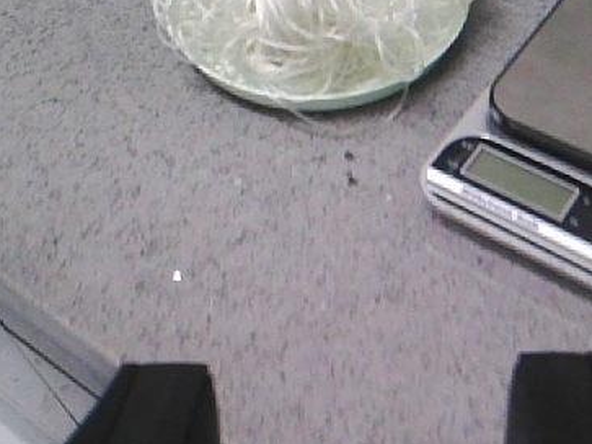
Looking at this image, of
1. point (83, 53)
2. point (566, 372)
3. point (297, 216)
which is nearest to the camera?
point (566, 372)

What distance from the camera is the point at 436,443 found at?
337 millimetres

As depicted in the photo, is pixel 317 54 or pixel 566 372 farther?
pixel 317 54

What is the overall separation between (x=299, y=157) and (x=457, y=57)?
0.119 meters

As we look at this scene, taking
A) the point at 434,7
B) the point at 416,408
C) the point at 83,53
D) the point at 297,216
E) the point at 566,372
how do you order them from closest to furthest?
the point at 566,372, the point at 416,408, the point at 297,216, the point at 434,7, the point at 83,53

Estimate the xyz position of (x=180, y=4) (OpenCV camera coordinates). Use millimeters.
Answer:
(-66, -125, 464)

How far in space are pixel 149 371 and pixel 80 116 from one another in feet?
1.238

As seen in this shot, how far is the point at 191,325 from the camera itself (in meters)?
0.378

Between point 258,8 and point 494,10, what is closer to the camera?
point 258,8

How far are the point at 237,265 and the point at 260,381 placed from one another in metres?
0.063

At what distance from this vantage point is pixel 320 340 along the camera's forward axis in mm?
369

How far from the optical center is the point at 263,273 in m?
0.392

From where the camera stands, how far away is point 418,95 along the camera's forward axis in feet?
1.496

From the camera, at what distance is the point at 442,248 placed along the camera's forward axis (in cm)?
39.3

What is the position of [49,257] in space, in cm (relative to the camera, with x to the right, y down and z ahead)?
(-12.1, 1.7, 40.7)

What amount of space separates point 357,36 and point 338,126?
0.179 feet

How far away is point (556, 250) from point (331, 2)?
170mm

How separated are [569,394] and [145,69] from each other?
1.369 feet

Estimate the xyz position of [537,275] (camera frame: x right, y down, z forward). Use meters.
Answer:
(0.116, 0.025, 0.380)

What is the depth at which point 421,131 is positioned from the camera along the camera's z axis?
43.9 centimetres

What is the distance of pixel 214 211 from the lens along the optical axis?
0.416 metres

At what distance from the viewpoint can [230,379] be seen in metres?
0.360

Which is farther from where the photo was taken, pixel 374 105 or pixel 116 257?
pixel 374 105
